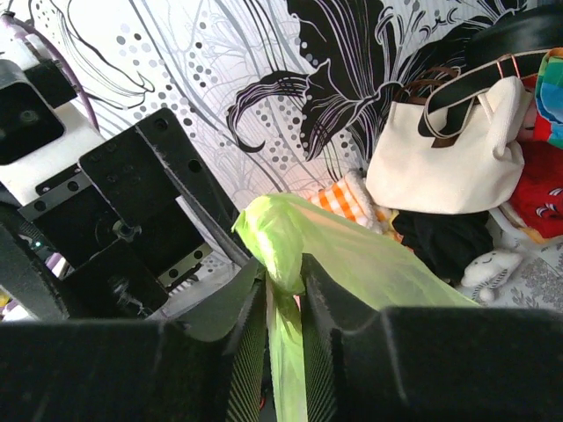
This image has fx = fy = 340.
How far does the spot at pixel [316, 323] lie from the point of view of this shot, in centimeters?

The spot at pixel [316, 323] sits about 9.0 cm away.

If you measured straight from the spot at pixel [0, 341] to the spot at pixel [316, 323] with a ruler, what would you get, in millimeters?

About 69 mm apart.

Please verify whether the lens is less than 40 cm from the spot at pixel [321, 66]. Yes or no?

no

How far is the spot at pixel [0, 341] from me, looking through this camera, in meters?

Somewhere near 0.034 m.

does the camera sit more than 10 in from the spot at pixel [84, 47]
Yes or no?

yes

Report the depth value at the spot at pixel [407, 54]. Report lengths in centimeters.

Roughly 63.4 cm from the viewpoint.

